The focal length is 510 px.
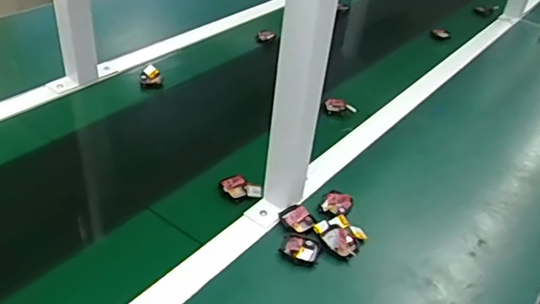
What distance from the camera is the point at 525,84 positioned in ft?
2.96

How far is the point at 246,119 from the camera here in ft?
3.49

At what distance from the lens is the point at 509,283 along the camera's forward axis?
59.6 cm

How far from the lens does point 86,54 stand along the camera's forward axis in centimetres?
82.2

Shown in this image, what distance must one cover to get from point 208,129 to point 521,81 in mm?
616

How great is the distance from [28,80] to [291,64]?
0.81 m

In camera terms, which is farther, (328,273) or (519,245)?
(519,245)

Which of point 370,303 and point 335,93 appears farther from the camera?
point 335,93

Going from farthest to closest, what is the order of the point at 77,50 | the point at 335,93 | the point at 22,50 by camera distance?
the point at 335,93 → the point at 22,50 → the point at 77,50

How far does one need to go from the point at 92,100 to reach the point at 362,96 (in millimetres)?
677

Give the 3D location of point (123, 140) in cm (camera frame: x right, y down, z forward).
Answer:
(-26.3, -2.1, 91.3)

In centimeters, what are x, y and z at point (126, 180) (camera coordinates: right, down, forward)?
(-26.7, 5.3, 95.0)

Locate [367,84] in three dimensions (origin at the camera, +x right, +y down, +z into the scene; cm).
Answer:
(24.0, -16.5, 125.8)

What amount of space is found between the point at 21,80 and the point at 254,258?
803 millimetres

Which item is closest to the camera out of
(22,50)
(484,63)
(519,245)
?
(519,245)

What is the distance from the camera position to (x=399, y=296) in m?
0.56

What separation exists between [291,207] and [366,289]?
0.471ft

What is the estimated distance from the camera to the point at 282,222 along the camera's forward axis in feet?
2.06

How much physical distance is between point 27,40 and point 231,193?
690 millimetres

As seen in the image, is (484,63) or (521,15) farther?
(521,15)

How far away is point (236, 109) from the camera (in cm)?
106.7

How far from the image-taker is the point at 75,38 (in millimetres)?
796

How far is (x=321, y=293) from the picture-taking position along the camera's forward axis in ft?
1.82
